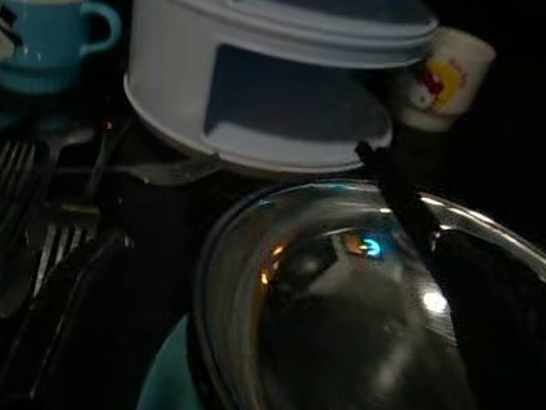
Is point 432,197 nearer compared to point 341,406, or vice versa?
point 341,406

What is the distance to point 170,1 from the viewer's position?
13.13 inches

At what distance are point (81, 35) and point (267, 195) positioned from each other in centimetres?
25.9

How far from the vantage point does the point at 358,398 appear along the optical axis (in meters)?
0.19

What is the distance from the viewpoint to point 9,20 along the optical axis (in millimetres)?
365

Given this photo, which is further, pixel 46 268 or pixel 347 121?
pixel 347 121

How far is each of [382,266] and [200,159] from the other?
0.19 meters

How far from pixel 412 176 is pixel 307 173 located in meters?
0.11

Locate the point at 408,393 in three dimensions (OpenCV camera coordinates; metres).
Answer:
(0.047, 0.065, 0.191)

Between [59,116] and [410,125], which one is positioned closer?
[59,116]

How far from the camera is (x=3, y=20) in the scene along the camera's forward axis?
0.37 meters

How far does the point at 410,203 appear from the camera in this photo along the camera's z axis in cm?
24.3

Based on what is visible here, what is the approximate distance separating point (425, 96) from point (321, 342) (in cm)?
34.9

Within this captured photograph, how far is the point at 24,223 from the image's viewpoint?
0.932 ft

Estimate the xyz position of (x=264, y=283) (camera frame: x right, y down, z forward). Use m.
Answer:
(-0.003, 0.029, 0.204)

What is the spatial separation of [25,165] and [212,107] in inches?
5.09

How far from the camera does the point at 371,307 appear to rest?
0.21 metres

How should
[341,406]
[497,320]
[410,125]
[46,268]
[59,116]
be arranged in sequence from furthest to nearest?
[410,125]
[59,116]
[46,268]
[341,406]
[497,320]

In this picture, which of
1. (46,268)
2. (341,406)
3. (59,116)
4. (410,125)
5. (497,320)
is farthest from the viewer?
(410,125)

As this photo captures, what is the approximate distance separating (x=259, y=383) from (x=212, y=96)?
23.2 centimetres

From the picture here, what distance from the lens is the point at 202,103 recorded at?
0.35 metres

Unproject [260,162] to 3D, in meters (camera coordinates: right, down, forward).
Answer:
(-0.009, -0.031, 0.373)

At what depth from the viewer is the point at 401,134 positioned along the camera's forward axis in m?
0.49
